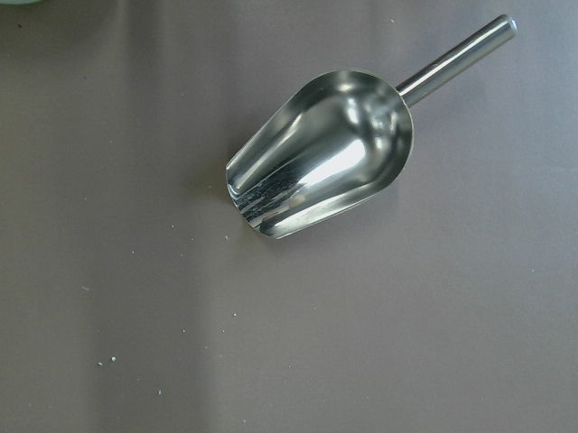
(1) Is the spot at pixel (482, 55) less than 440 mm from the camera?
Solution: yes
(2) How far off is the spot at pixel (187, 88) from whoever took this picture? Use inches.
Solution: It's roughly 13.2 in from the lens.
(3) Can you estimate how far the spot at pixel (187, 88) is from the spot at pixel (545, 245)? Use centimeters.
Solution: Best guess: 32.2 cm.
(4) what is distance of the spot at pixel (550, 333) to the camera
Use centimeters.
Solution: Estimated at 34.9 cm.
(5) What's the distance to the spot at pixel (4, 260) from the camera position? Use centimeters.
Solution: Estimated at 32.8 cm.
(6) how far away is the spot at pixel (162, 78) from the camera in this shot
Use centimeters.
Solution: The depth is 33.3 cm.
